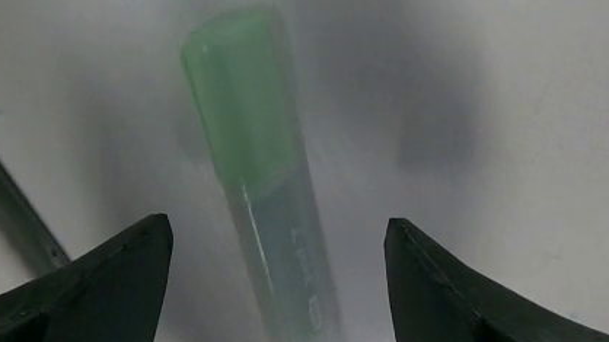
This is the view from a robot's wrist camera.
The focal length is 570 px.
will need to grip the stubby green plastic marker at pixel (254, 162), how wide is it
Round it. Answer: Approximately 1 inch.
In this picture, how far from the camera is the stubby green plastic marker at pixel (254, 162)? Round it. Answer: Close to 6 inches.
